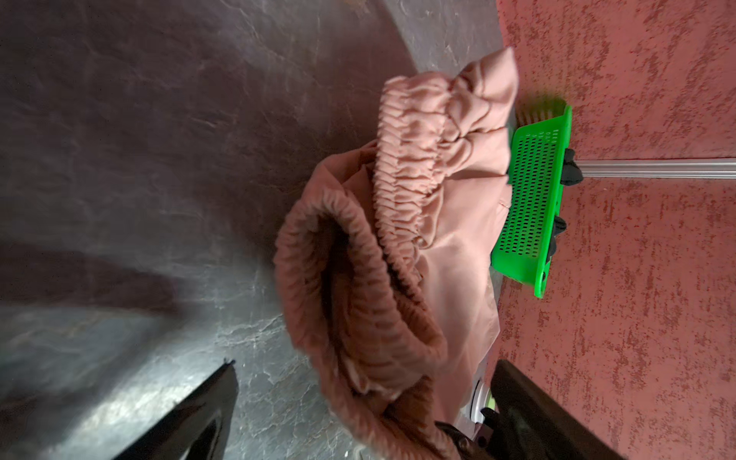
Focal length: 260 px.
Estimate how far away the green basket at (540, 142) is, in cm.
50.4
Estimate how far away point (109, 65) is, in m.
0.079
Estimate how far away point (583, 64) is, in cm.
45.8
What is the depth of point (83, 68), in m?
0.075
